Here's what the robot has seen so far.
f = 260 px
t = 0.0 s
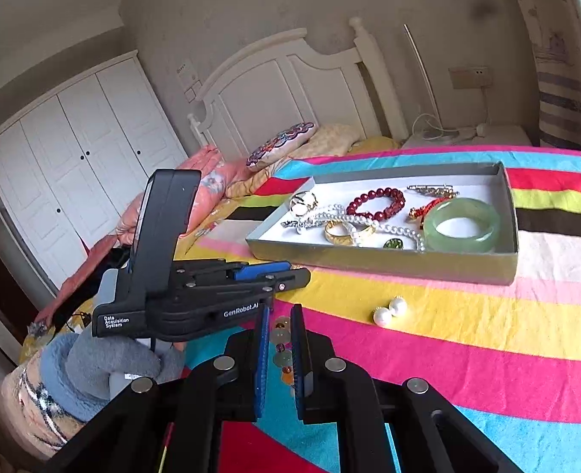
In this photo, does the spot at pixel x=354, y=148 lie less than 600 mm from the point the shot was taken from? Nope
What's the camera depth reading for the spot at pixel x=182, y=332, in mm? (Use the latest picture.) 133
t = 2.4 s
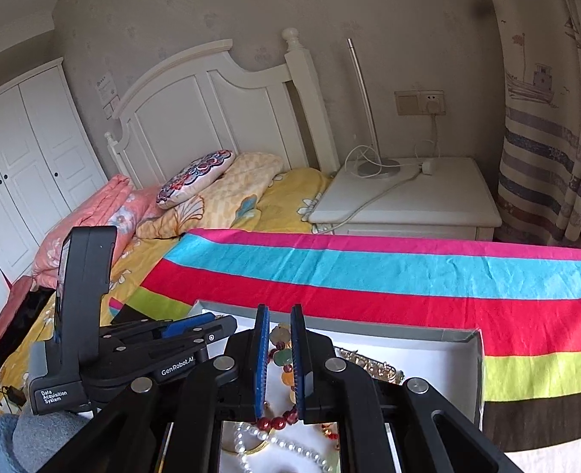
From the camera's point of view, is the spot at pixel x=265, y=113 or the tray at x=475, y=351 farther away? spot at pixel x=265, y=113
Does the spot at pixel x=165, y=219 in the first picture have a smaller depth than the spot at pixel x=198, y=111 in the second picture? Yep
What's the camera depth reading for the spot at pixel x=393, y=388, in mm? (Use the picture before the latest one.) 67
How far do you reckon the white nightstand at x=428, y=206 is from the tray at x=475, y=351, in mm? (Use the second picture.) 514
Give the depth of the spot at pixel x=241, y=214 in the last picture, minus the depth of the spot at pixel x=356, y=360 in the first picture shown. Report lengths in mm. 683
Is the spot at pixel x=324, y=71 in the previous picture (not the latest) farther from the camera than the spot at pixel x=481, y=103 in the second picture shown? Yep
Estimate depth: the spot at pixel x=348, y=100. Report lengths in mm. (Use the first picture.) 1058
